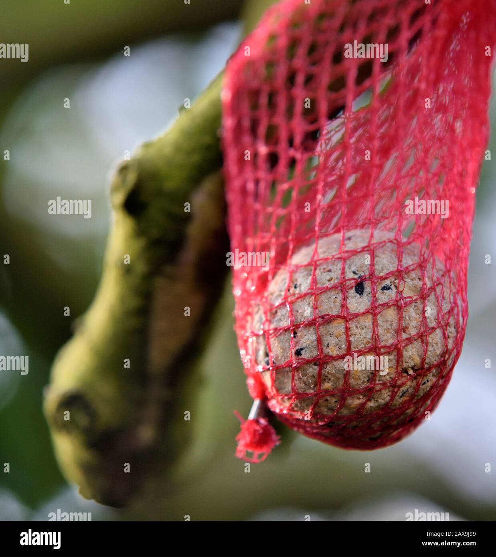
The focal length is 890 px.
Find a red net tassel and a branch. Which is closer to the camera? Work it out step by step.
Red net tassel: at (256, 435), depth: about 25.2 cm
Branch: at (144, 313), depth: about 29.4 cm
Compare the depths: 25.2 < 29.4
Closer to the camera: red net tassel
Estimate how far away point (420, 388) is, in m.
0.231
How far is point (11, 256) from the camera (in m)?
0.381
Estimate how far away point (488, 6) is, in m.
0.253
